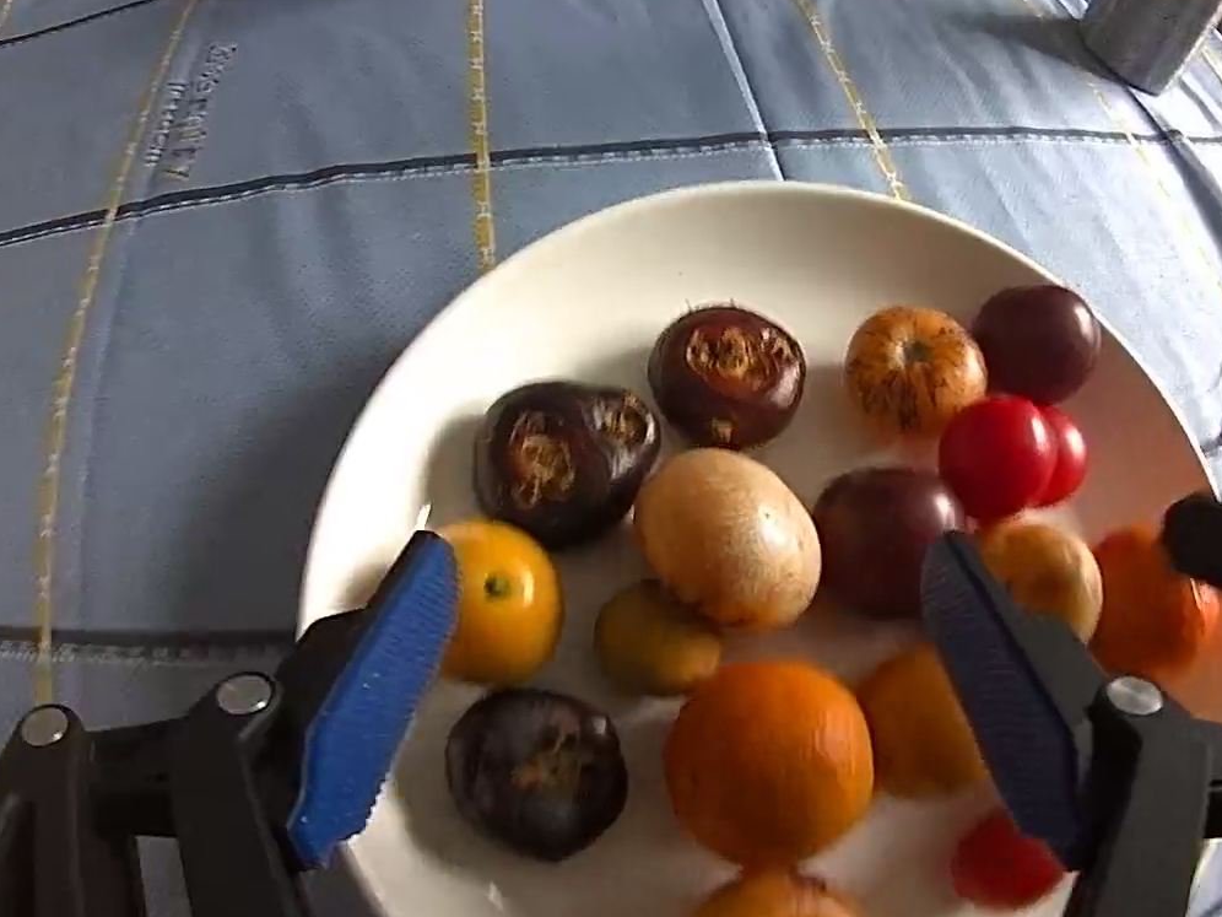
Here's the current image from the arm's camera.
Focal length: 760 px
**Would pushing the dark wrinkled fruit at <539, 780> to the right, as seen from the camera, move it toward the small red tomato at <995, 453>?
A. yes B. no**
A

**If a person described the pale tan round fruit at <723, 530> as being to the left of the dark wrinkled fruit at <539, 780> here, did they make an error?
A. yes B. no**
A

**If I want to set a napkin beside the pale tan round fruit at <723, 530> on the side facing the small red tomato at <995, 453>, which side of the pale tan round fruit at <723, 530> is that in the image, right or left?
A. left B. right**
B

**Would a line sliding down from the top of the photo reach the pale tan round fruit at <723, 530> before the dark wrinkled fruit at <539, 780>?
A. no B. yes**
B

